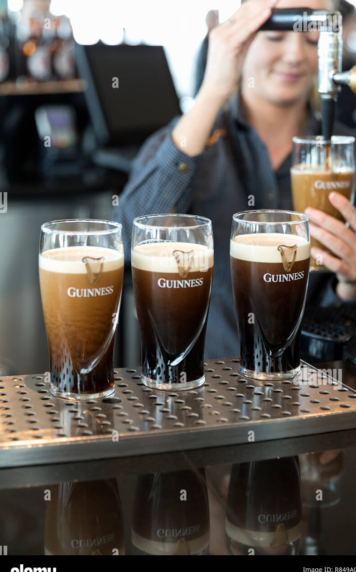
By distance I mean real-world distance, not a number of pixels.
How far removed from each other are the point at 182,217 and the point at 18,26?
2.91 metres

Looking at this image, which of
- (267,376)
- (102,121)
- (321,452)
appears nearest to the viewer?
(321,452)

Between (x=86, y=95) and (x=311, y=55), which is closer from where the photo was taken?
(x=311, y=55)

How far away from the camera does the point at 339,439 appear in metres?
0.78

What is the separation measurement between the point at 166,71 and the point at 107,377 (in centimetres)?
256

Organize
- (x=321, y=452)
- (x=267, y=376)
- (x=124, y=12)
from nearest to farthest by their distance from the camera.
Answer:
(x=321, y=452)
(x=267, y=376)
(x=124, y=12)

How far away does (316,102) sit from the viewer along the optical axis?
178 centimetres

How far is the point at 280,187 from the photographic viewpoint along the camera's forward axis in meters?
1.74

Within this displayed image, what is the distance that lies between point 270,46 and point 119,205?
512mm

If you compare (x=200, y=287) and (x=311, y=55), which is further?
(x=311, y=55)

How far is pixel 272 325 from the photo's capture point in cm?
88

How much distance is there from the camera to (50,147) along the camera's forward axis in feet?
10.4

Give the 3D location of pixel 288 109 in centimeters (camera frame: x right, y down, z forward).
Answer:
(28, -45, 176)

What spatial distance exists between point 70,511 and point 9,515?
0.05m

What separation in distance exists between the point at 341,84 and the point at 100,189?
69.3 inches

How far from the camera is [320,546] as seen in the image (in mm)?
586

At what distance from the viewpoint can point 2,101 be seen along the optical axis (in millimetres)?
3290

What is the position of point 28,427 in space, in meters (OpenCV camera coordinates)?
(-0.16, 0.15, 0.74)

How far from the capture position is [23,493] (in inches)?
25.9

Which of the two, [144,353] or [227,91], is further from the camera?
[227,91]

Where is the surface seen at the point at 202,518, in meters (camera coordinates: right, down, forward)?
(0.02, 0.21, 0.63)

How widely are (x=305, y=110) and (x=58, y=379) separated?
1.22m

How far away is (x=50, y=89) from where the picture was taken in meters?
3.40
